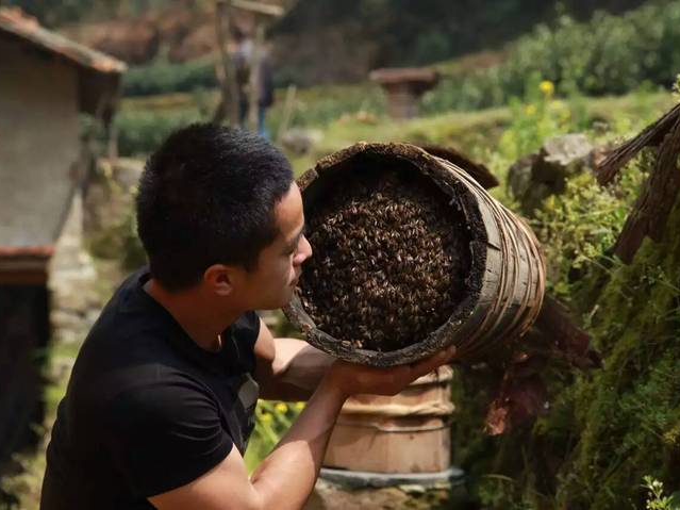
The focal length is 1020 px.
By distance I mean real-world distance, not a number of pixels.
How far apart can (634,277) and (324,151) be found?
8.54 m

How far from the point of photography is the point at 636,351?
3033 mm

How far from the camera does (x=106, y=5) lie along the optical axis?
36688 millimetres

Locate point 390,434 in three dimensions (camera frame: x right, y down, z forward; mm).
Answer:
(172, 619, 3501)

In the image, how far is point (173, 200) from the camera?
6.80 ft

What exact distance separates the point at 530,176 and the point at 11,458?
11.7 m

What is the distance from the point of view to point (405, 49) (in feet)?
95.4

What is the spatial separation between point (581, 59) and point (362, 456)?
9.13 m

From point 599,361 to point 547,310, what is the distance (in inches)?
8.3

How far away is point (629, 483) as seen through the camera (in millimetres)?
2851

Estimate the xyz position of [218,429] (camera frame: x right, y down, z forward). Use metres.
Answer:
(-0.25, 0.36, 2.09)

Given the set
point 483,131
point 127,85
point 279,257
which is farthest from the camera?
point 127,85

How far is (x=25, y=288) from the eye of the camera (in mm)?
13648

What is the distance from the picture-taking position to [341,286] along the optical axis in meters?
2.49

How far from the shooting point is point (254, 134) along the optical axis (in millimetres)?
2204

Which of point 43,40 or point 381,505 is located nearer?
point 381,505

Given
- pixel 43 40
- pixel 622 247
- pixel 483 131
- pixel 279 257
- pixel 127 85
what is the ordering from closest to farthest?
pixel 279 257, pixel 622 247, pixel 483 131, pixel 43 40, pixel 127 85

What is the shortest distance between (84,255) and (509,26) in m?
16.3

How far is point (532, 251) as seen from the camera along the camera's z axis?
255 centimetres

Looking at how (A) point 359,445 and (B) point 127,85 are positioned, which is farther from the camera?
(B) point 127,85

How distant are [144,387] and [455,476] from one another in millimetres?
1847

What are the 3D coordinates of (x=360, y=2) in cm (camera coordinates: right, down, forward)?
(60, -756, 3045)

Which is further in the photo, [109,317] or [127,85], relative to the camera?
[127,85]
